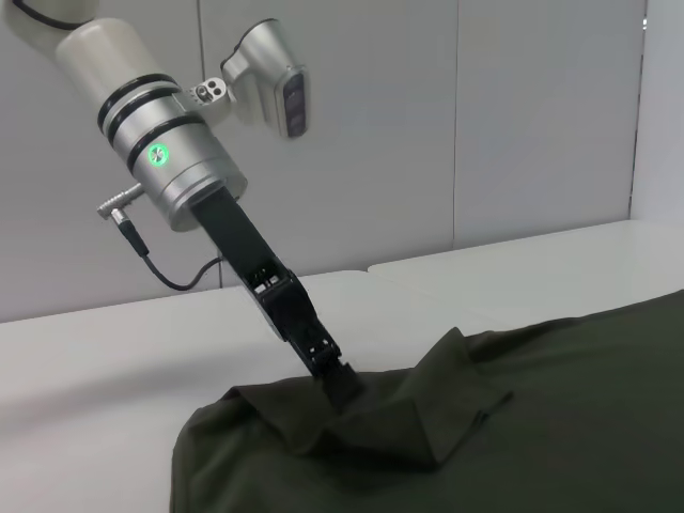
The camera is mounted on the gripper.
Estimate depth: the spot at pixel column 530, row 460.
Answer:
approx. 42.2 centimeters
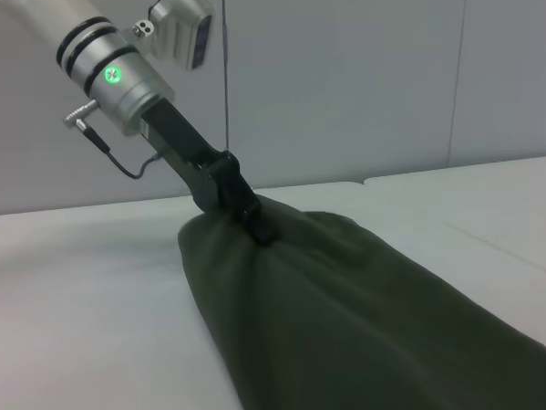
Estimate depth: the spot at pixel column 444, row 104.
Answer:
approx. 91.2 centimeters
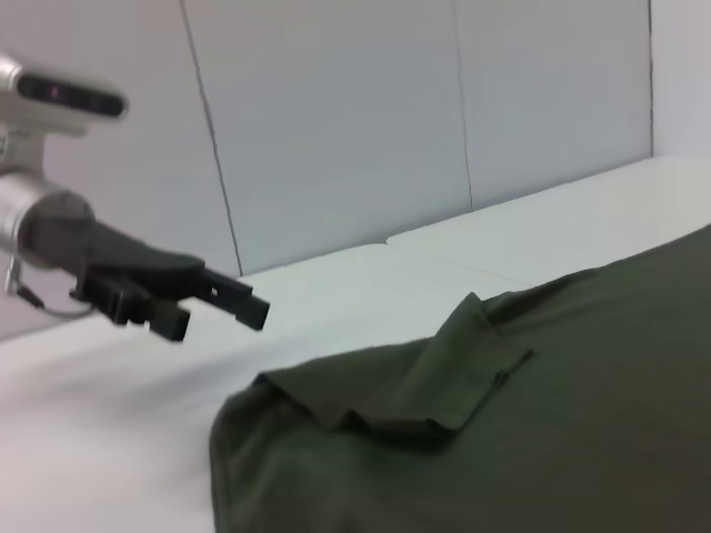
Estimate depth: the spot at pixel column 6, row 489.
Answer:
approx. 47.2 centimeters
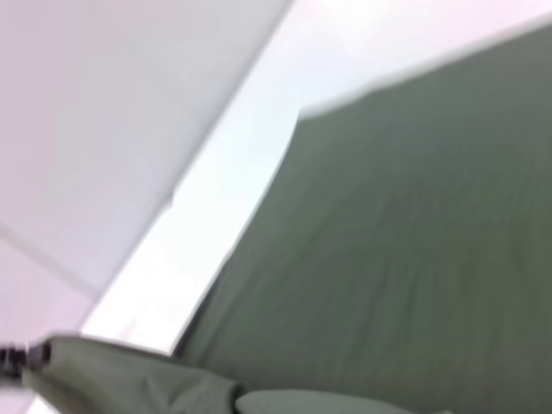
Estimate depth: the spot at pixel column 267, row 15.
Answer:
approx. 121.0 centimeters
